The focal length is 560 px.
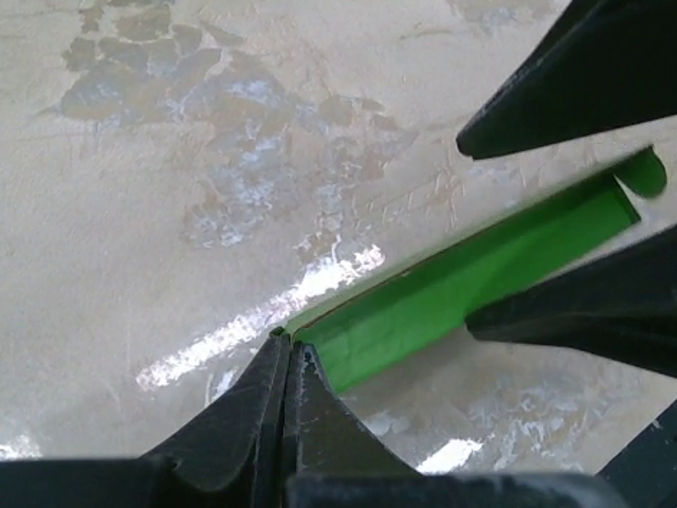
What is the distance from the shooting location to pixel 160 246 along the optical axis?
0.241 metres

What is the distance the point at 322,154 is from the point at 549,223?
131mm

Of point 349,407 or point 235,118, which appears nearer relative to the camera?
point 349,407

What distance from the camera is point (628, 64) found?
0.159m

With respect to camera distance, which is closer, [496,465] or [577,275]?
[577,275]

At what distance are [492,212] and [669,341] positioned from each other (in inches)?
6.08

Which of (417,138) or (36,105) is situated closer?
(36,105)

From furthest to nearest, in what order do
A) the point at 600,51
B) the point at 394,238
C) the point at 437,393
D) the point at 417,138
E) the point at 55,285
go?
1. the point at 417,138
2. the point at 394,238
3. the point at 437,393
4. the point at 55,285
5. the point at 600,51

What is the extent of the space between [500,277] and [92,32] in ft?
0.750

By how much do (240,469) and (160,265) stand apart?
18.2 cm

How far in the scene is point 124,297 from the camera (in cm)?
22.9

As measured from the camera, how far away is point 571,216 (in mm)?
179

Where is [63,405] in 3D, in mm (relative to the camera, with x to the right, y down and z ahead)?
(-105, 58, 209)

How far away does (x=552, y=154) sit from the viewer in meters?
0.314

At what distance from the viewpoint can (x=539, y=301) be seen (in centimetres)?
14.3

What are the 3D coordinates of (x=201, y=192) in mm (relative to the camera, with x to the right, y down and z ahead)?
(-62, -28, 255)

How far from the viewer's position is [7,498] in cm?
3.1

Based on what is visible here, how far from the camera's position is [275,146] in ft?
0.895

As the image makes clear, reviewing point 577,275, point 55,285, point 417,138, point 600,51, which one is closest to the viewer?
point 577,275

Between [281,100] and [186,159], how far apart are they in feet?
0.193

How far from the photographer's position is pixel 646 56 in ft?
0.512

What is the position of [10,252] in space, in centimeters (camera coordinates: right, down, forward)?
(-13.4, -0.1, 22.4)

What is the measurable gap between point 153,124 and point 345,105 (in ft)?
0.318
